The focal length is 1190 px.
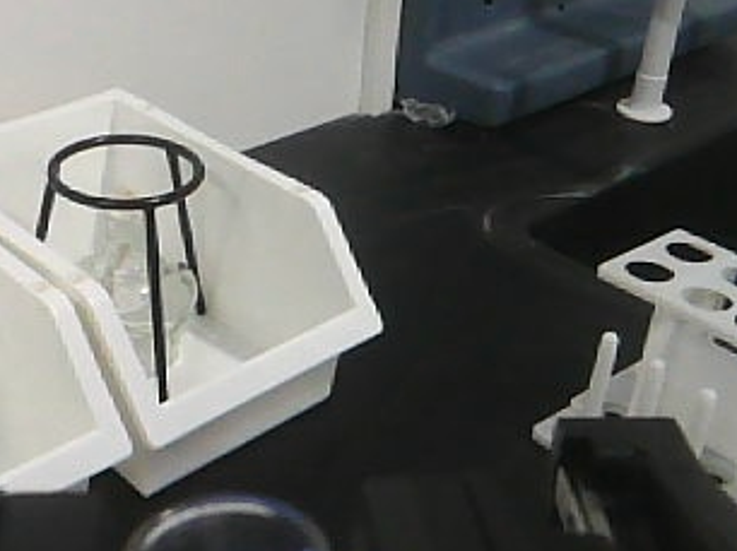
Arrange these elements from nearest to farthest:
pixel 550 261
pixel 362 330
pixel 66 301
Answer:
1. pixel 66 301
2. pixel 362 330
3. pixel 550 261

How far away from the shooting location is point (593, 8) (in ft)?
3.667

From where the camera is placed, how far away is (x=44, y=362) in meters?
0.528

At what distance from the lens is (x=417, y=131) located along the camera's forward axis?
0.983 metres

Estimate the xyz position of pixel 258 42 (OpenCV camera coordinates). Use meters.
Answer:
(-0.082, -0.176, 0.891)

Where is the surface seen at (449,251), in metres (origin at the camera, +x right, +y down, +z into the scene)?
(0.055, -0.016, 0.819)

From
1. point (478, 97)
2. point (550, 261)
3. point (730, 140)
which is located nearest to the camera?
point (550, 261)

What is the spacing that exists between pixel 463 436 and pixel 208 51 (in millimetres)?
365

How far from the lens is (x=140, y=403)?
53.2 cm

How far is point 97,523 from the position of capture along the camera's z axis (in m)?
0.105

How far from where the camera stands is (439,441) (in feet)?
2.119

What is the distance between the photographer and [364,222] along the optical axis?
0.843m

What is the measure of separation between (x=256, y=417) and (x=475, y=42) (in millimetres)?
507

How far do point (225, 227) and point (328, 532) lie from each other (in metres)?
0.193

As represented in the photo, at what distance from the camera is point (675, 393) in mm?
599

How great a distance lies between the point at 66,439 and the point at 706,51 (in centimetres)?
83.6

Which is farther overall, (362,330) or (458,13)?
(458,13)

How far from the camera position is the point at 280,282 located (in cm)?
65.8

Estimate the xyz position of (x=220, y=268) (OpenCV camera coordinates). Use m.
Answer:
(-0.086, -0.003, 0.691)

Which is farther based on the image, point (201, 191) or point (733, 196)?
point (733, 196)

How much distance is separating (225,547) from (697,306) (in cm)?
52.4

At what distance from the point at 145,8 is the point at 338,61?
21.1cm

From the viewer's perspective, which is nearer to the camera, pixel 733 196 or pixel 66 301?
pixel 66 301
